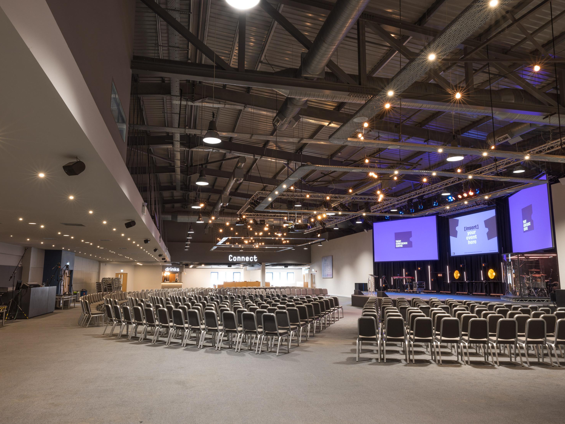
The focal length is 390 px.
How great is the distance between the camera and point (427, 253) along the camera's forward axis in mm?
22507

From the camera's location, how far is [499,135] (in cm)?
1084

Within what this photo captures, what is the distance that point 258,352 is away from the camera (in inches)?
315

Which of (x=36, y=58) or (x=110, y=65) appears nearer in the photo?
(x=36, y=58)

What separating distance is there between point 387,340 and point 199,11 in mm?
7612

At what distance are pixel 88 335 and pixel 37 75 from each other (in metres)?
9.60

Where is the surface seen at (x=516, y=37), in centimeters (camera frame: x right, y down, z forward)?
(462, -344, 758)

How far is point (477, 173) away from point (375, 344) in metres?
8.45

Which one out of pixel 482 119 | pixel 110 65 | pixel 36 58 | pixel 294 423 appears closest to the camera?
pixel 36 58

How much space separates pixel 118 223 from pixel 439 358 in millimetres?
9131

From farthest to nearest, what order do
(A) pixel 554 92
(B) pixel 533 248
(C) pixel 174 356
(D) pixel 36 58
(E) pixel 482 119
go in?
(B) pixel 533 248, (E) pixel 482 119, (A) pixel 554 92, (C) pixel 174 356, (D) pixel 36 58

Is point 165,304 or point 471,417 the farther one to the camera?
point 165,304

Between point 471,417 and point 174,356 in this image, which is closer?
point 471,417

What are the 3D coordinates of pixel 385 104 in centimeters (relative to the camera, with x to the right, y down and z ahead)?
(183, -190, 682)

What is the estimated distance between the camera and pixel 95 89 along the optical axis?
5342mm

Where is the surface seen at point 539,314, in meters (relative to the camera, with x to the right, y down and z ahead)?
(5.56, 2.22, 8.30)

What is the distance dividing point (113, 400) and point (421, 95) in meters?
7.14

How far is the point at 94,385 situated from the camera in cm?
552

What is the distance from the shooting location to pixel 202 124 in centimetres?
1350

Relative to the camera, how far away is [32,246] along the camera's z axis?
18.3 meters

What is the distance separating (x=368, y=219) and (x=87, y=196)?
21.1 meters

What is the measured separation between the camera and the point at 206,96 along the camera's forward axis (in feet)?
34.3

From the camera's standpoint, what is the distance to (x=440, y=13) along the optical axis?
699 centimetres
